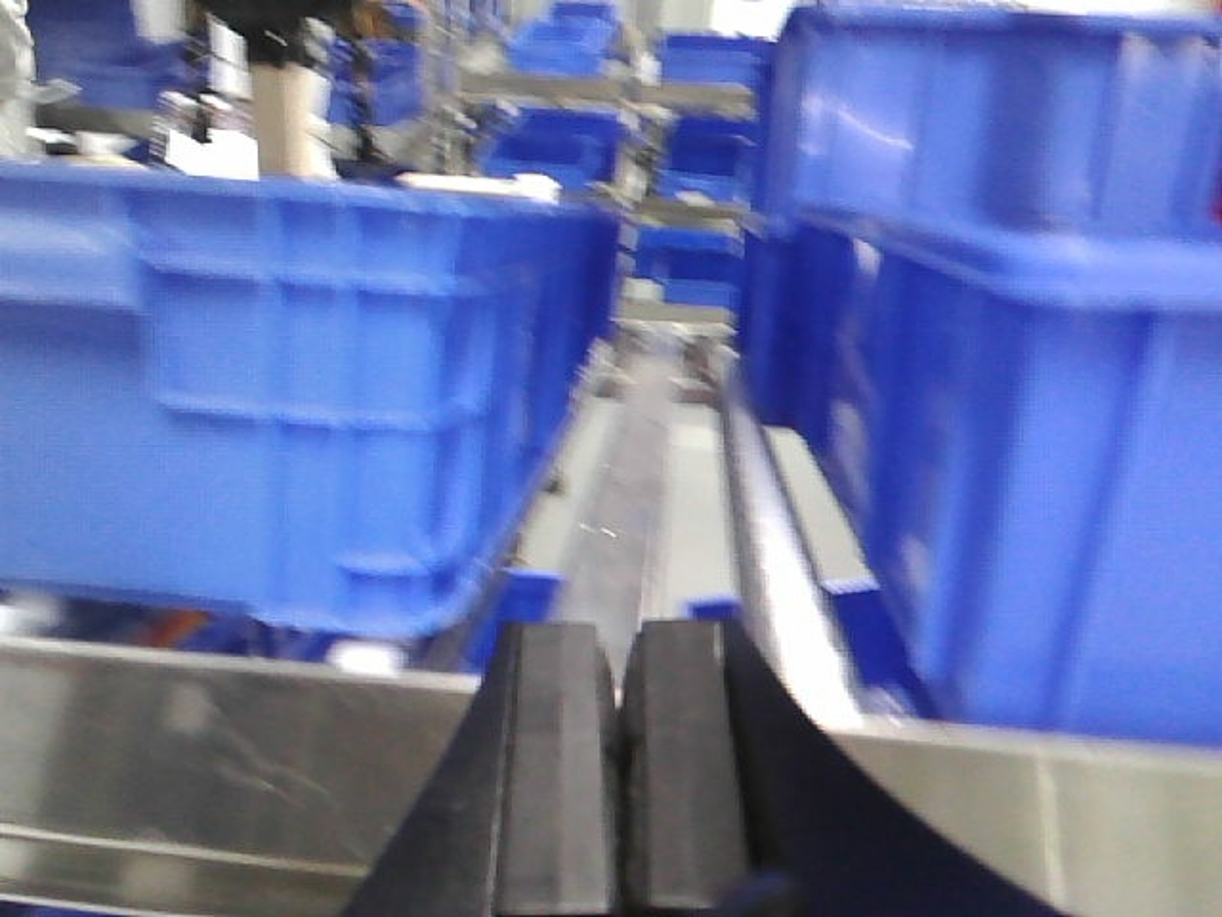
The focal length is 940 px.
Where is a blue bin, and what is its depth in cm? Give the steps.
Position in the image: (270, 415)
Endpoints: (268, 622), (308, 184)
Span in the image = sqrt((308 - 268)^2 + (622 - 184)^2) = 440 px
True span ≈ 15.8 cm
Distance from the camera = focal length * true span / span in the image = 940 * 15.8 / 440 = 33.8 cm
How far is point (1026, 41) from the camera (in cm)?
67.2
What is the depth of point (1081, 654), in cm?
29.6
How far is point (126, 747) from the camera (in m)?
0.299
